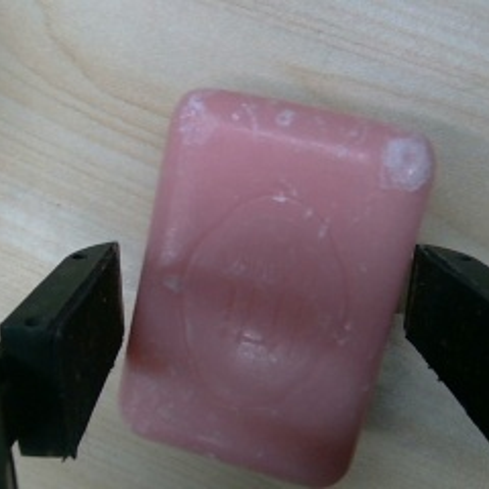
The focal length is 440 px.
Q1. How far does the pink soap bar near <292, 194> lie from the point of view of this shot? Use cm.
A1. 7.1 centimeters

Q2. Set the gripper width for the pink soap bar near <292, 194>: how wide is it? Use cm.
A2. 4.2 centimeters

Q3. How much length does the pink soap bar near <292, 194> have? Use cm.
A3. 6.3 centimeters

